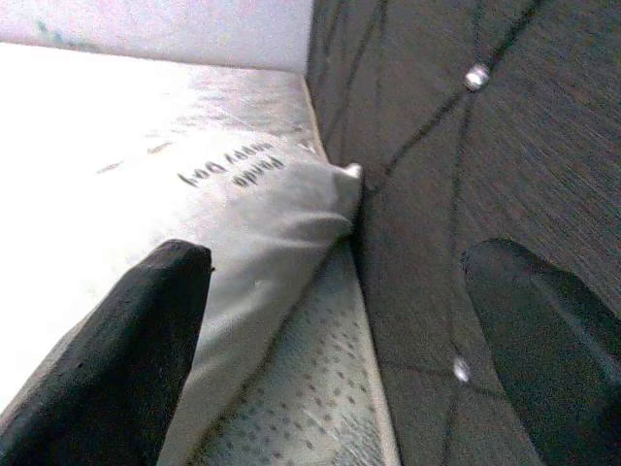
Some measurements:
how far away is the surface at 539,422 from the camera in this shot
Around 3.0 in.
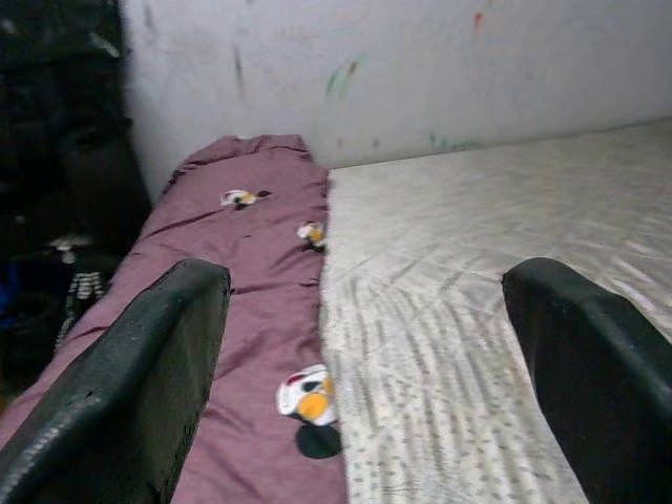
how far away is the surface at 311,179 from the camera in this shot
Around 46.1 in.
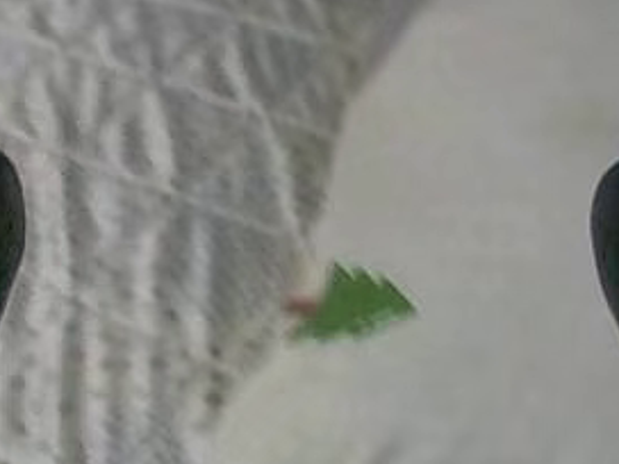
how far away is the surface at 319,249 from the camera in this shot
Around 15.2 in.
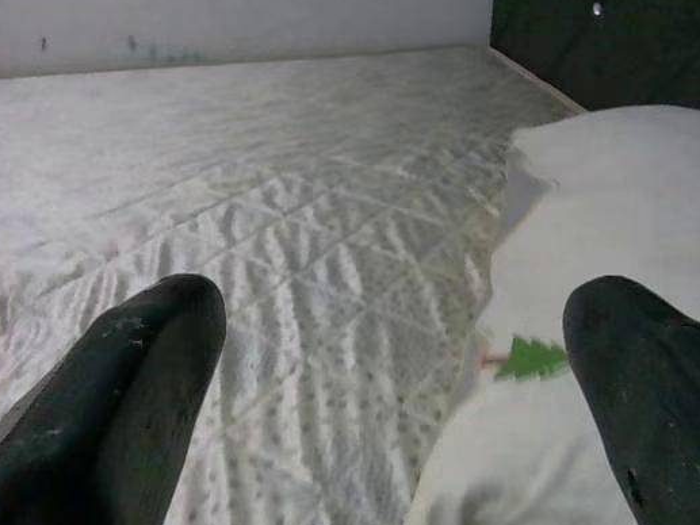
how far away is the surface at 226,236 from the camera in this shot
Around 26.1 in.
